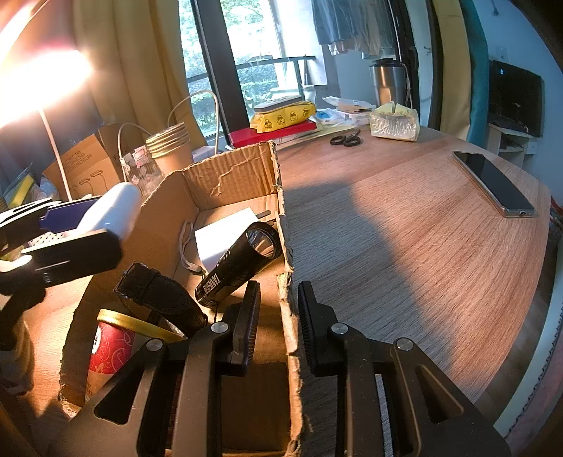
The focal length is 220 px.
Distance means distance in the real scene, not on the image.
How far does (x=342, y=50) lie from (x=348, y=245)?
179.2 cm

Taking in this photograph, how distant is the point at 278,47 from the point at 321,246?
99.62 inches

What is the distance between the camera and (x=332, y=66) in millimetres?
1685

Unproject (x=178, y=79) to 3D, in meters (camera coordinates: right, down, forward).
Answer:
(-0.218, -0.328, 0.350)

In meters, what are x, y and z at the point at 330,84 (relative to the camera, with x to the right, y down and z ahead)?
(0.534, -1.497, 1.808)

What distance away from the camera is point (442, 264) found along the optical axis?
136 mm

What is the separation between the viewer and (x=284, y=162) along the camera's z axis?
1.134 feet

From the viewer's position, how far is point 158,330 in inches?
3.32

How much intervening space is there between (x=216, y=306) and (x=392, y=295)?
12.7cm

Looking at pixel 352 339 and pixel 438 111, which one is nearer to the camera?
pixel 352 339

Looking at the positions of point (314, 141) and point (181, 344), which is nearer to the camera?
point (181, 344)

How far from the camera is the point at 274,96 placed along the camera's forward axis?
2050mm

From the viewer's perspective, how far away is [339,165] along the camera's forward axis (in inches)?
11.82

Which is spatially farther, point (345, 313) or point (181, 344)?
point (345, 313)

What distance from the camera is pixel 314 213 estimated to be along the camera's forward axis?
0.221 metres

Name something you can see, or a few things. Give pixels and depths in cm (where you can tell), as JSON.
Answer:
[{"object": "phone", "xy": [493, 183]}, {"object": "white charger", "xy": [219, 239], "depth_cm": 17.1}, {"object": "case", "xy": [113, 207], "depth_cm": 8.1}, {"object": "gold lid", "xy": [129, 322], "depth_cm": 7.6}, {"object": "black watch", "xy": [158, 295], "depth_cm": 9.8}, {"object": "black flashlight", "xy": [239, 263], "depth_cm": 10.6}]

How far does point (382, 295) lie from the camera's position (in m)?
0.133

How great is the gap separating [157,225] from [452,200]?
0.317m
